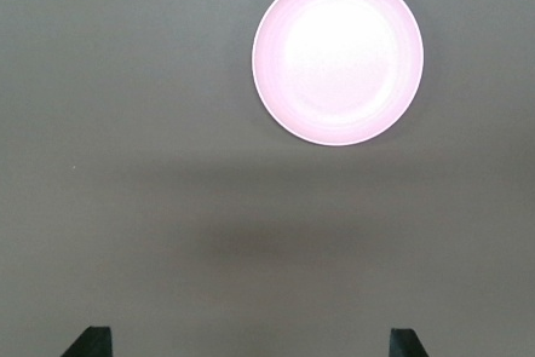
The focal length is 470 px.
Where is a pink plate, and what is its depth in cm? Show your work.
Pixel: (338, 57)
Opposite edges: (251, 50), (422, 68)
Size in pixels = sqrt((422 - 251)^2 + (68 - 50)^2) = 172 px
Physical size ≈ 20.0 cm
Depth = focal length * physical size / size in pixels = 470 * 20.0 / 172 = 54.7 cm
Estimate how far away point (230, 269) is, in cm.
62.1
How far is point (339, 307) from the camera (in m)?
0.632
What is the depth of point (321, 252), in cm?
61.5
